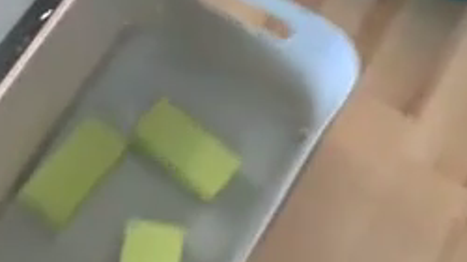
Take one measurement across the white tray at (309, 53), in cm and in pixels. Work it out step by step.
Actual size: about 16.1 cm
Edges: (11, 76), (265, 226)
Size in the image = sqrt((265 - 11)^2 + (226 - 76)^2) = 295 px
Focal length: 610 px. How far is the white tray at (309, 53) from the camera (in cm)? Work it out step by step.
Depth = focal length * actual size / size in the image = 610 * 16.1 / 295 = 33.3 cm
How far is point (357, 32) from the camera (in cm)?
38.2
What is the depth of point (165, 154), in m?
0.34
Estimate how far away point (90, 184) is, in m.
0.34
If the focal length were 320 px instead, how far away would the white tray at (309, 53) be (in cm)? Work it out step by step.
Depth = focal length * actual size / size in the image = 320 * 16.1 / 295 = 17.5 cm
